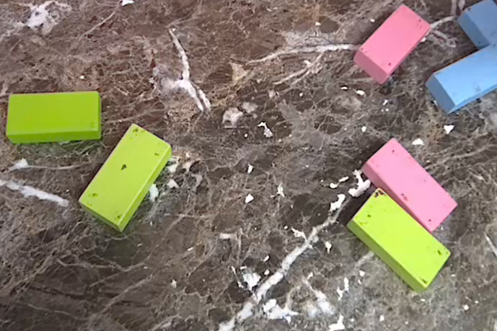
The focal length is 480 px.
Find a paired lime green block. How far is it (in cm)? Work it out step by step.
Pixel: (55, 117)
Edge pixels: (7, 119), (100, 116)
Size in pixels = √((100 - 7)² + (119 - 116)²) = 93 px
True size ≈ 5.9 cm
Distance from the camera = focal length × true size / size in pixels = 480 × 5.9 / 93 = 30.5 cm
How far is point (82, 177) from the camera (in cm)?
32.1
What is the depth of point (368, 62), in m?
0.368
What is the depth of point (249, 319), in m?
0.299
